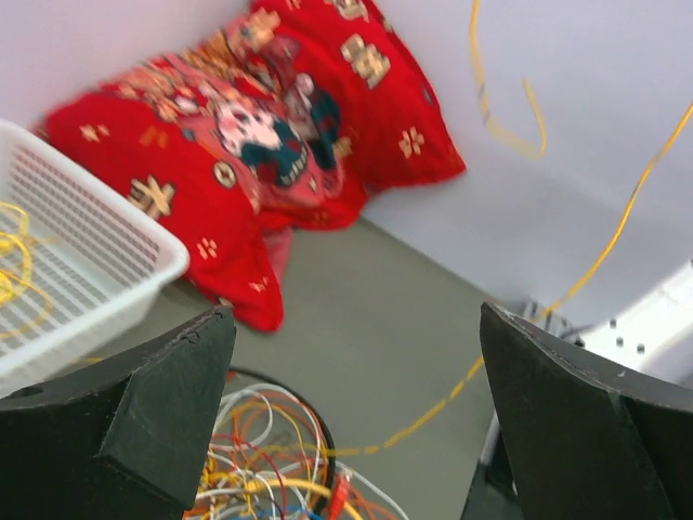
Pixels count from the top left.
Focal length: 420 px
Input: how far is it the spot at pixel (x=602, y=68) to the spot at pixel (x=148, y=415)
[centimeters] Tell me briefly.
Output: 72.7 cm or so.
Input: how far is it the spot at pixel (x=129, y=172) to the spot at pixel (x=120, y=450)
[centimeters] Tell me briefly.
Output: 54.4 cm or so.
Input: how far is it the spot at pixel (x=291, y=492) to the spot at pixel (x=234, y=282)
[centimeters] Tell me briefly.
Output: 25.8 cm or so.
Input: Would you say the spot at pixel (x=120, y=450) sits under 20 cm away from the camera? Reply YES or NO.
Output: YES.
